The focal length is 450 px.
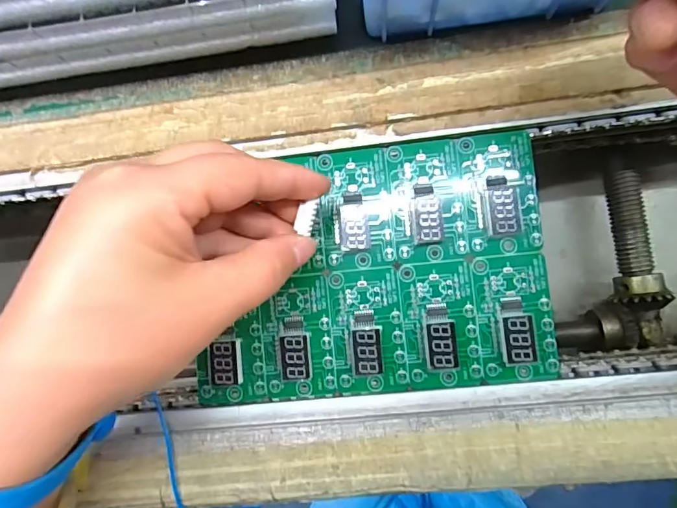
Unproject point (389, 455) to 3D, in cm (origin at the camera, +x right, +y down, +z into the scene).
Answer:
(2.4, 9.6, 21.4)

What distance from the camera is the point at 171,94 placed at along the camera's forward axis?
0.767ft

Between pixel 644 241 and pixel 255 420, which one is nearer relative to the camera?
pixel 255 420

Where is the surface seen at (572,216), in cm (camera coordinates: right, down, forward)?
(17.2, -2.7, 32.9)

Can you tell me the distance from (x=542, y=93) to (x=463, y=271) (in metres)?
0.095

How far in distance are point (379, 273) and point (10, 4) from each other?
196mm

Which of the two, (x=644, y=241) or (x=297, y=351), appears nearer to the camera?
(x=297, y=351)

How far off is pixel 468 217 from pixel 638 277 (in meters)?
0.139

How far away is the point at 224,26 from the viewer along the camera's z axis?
203 millimetres

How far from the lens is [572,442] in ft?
0.674

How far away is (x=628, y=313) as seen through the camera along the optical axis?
0.927 ft

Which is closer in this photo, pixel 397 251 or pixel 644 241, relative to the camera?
pixel 397 251

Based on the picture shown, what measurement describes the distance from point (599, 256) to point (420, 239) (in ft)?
0.567

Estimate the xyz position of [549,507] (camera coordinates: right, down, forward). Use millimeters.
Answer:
(176, 211, 372)

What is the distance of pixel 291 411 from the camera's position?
225 millimetres

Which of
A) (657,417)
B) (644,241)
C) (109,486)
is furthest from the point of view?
(644,241)

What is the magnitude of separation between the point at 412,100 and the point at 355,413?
0.158m

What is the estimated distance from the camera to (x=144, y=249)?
13.4 cm

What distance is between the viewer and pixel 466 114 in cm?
22.5

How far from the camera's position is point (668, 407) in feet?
0.664

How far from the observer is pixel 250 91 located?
0.758 feet

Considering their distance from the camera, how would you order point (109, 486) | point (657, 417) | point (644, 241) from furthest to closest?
point (644, 241) → point (109, 486) → point (657, 417)

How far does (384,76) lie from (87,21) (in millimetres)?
136
